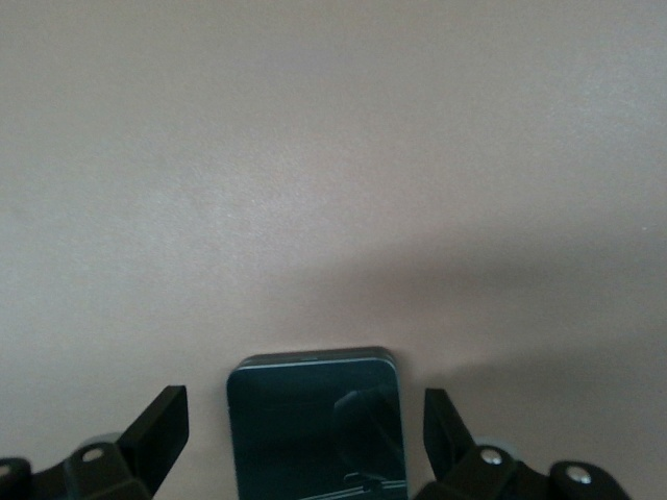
depth of the phone at (316, 427) = 17.0 centimeters
direct distance pixel (452, 255)–the phone at (316, 427) = 9.4 centimeters
pixel (421, 333) vs pixel (138, 484) closest = pixel (138, 484)
